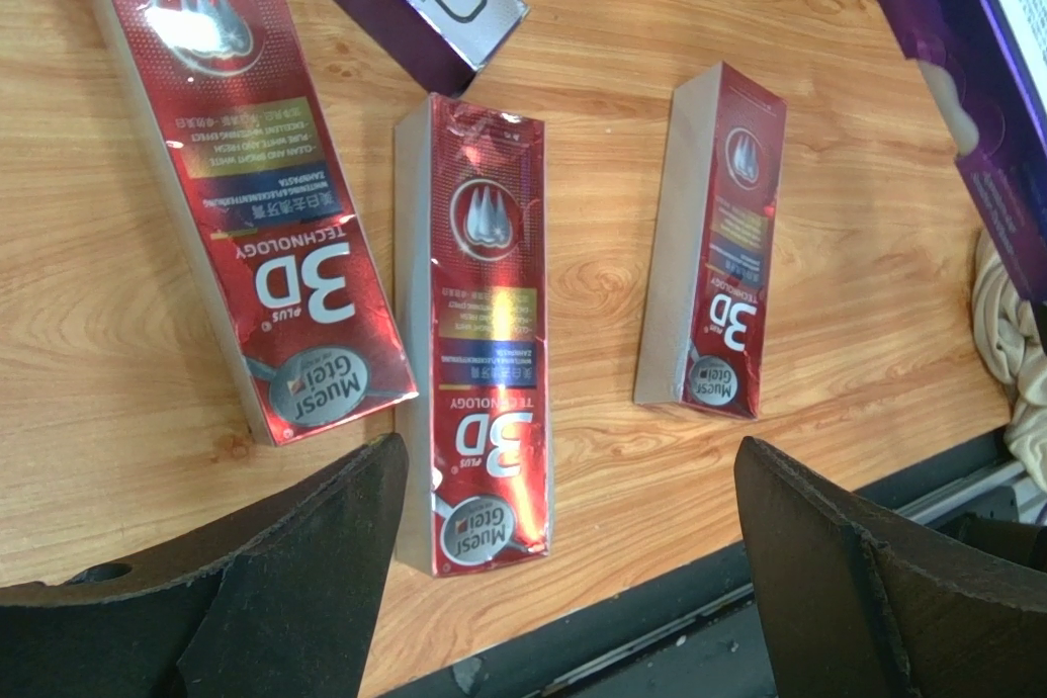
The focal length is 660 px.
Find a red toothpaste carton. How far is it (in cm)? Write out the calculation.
Location: (206, 52)
Edges: (178, 226), (339, 167)
Span in pixels = √((339 - 178)² + (226 - 167)²) = 171 px
Actual span ≈ 5.9 cm
Depth = focal length × actual span / span in pixels = 660 × 5.9 / 171 = 22.8 cm
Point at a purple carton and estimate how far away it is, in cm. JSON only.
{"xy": [1016, 57], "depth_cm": 25.4}
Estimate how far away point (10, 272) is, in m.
0.219
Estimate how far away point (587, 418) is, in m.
0.346
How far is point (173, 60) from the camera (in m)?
0.215
